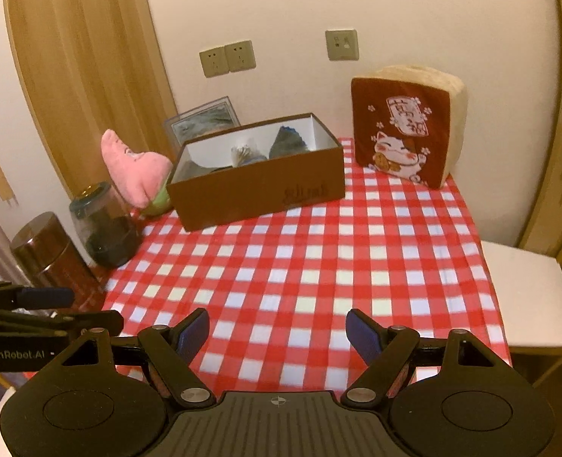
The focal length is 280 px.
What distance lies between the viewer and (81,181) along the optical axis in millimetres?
528

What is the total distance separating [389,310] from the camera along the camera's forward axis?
0.359 meters

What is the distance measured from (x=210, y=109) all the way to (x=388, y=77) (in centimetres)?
51.4

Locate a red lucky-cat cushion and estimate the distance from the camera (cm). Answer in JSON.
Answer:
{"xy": [403, 127], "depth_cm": 52.7}

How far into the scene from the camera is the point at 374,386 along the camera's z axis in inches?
2.31

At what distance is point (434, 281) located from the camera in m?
0.379

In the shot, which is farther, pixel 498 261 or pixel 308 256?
pixel 498 261

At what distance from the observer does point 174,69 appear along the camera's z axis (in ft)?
2.558

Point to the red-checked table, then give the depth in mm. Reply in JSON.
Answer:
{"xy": [316, 268], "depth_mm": 447}

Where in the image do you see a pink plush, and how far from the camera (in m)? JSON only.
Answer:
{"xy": [135, 169], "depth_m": 0.575}

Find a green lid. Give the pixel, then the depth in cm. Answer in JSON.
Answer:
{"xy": [91, 195], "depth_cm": 45.5}

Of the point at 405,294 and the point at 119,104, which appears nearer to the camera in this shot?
the point at 405,294

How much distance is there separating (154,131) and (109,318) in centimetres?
76.3

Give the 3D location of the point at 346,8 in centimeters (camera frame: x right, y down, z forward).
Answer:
(17.6, -59.4, 57.5)

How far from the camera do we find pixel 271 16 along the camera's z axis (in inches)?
24.89

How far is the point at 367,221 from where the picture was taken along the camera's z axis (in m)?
0.510

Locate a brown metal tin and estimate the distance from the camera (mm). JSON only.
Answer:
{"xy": [52, 252], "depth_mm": 341}

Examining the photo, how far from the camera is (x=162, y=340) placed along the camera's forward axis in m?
0.080

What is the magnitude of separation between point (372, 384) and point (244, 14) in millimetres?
883

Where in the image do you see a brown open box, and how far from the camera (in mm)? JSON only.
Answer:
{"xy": [260, 196], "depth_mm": 547}

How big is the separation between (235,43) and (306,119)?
1.078 ft

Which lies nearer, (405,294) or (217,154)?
(405,294)

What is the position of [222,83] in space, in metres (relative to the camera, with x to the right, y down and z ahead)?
(-0.180, -0.455, 0.793)
